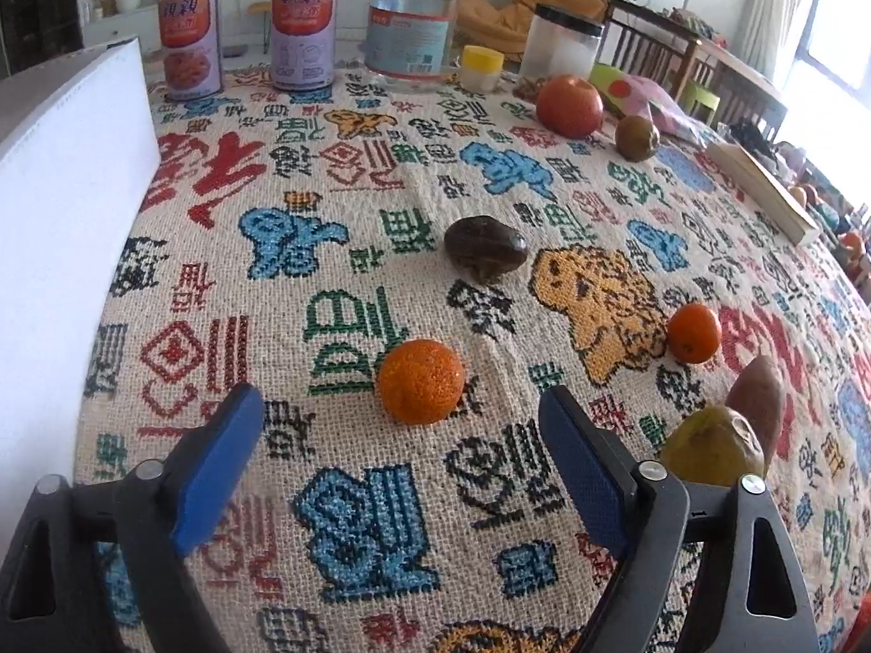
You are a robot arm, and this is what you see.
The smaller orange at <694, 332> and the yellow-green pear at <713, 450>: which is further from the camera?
the smaller orange
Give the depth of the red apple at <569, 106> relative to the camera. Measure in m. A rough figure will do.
0.33 metres
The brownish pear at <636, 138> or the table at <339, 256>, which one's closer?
the table
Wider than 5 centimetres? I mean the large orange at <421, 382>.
no
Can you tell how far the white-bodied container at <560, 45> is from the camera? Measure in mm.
352 millimetres
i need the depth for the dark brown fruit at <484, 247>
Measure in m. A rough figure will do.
0.18 metres
